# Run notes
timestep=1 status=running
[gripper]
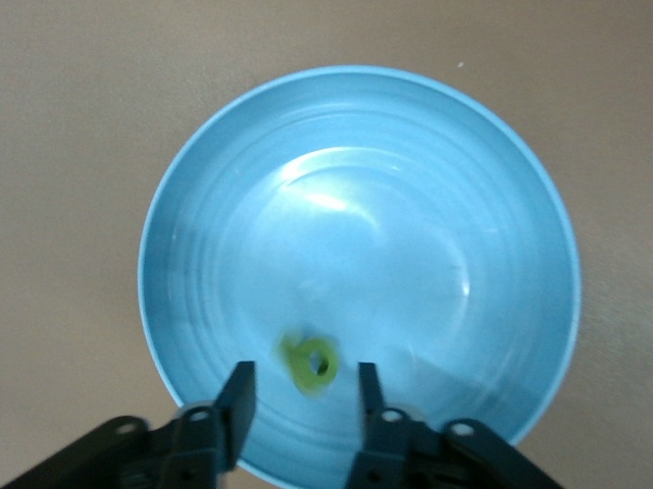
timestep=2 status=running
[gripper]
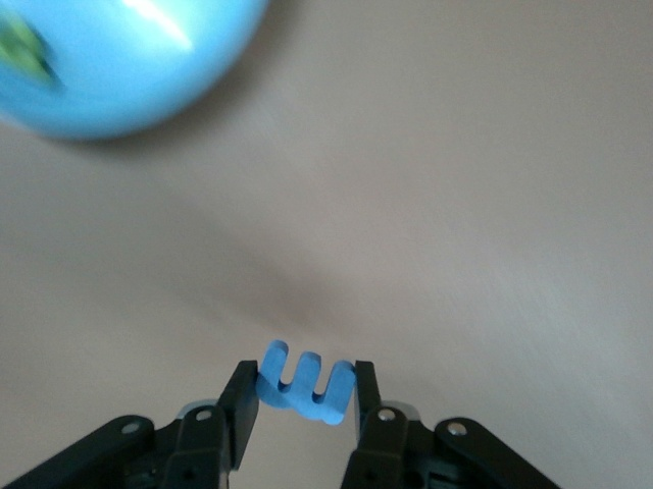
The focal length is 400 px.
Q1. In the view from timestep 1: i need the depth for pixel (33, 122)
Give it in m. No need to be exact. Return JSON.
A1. {"estimate_m": 0.22}

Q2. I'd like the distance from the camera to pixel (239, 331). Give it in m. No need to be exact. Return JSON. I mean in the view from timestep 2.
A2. {"estimate_m": 0.22}

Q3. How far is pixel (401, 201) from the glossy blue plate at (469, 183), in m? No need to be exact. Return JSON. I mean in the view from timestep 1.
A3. {"estimate_m": 0.03}

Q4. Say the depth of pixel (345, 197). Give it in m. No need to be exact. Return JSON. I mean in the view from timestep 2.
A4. {"estimate_m": 0.21}

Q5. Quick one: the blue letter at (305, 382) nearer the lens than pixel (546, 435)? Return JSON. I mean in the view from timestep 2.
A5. {"estimate": true}

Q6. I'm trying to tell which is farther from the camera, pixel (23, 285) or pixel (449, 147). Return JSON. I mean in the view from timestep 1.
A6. {"estimate": "pixel (23, 285)"}

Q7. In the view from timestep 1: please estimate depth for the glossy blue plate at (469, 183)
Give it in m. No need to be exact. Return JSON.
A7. {"estimate_m": 0.18}

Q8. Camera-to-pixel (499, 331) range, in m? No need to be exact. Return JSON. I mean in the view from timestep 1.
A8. {"estimate_m": 0.18}

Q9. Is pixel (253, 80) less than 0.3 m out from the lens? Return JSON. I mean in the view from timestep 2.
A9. {"estimate": true}

